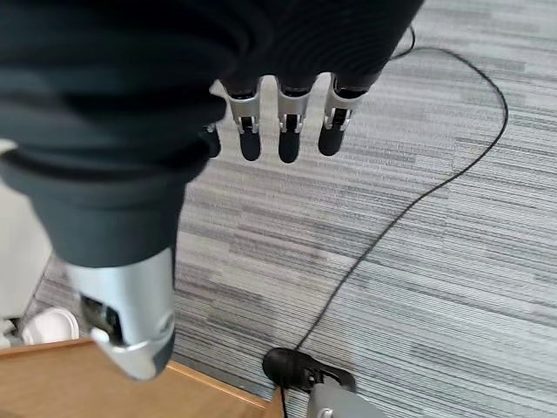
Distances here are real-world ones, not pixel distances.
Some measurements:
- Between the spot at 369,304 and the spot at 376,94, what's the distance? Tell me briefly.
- I get 518mm.
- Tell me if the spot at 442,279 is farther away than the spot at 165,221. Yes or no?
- yes
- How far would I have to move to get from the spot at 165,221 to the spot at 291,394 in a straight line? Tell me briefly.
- Approximately 577mm.
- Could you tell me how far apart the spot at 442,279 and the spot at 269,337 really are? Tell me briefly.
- It's about 381mm.
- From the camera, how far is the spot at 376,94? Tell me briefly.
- Around 704mm.
